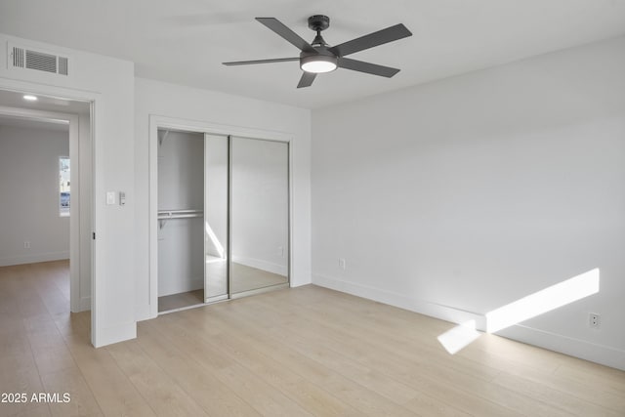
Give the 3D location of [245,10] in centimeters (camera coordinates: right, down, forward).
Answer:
(-44, -131, 241)

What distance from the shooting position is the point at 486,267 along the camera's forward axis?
3531 millimetres

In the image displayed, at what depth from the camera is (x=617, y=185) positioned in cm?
278

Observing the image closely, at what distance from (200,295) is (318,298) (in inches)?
59.9

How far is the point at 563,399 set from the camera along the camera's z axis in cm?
237

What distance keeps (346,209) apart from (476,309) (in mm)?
2014

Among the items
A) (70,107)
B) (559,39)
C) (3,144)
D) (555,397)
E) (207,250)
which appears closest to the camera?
(555,397)

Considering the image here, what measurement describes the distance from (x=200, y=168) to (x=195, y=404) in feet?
10.4

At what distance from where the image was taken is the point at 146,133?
3.82 metres

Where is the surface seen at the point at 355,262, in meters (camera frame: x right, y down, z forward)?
(0.57, 0.71, 4.81)

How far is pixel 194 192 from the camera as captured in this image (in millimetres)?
4883

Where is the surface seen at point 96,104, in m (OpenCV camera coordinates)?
(-1.88, -0.91, 3.16)

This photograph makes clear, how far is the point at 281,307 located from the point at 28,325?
2578mm

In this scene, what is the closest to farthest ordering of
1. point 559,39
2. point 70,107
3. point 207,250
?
1. point 559,39
2. point 70,107
3. point 207,250

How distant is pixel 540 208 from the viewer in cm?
316

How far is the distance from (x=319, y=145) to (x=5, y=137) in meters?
5.67

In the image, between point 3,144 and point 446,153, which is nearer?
point 446,153

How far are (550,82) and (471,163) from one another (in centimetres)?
93

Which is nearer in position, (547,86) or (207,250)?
(547,86)

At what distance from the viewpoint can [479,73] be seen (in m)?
3.54

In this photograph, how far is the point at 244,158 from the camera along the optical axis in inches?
185

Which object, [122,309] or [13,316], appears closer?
[122,309]

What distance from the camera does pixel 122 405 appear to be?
2.30m
